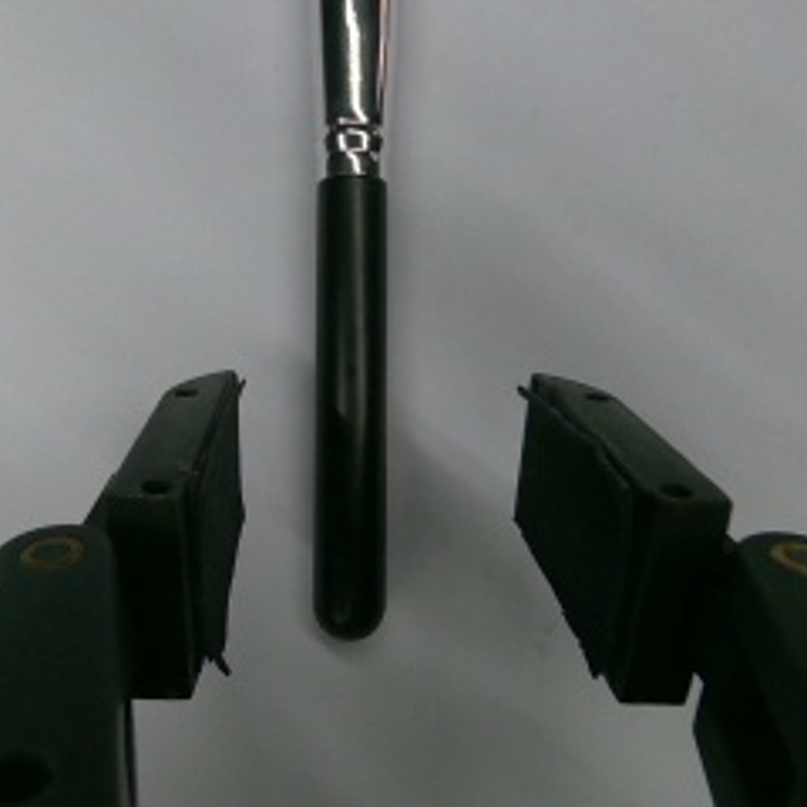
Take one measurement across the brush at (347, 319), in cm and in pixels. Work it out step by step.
Physical size ≈ 1.1 cm
Opposite edges: (319, 319), (386, 319)
Apparent size = 386 − 319 = 67 px
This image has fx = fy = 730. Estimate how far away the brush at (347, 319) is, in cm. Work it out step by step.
Distance = focal length × physical size / apparent size = 730 × 1.1 / 67 = 12.0 cm
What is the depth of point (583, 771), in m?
0.12
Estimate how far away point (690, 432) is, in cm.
12.7
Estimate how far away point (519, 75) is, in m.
0.13
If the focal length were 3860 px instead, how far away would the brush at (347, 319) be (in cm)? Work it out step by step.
Distance = focal length × physical size / apparent size = 3860 × 1.1 / 67 = 63.4 cm
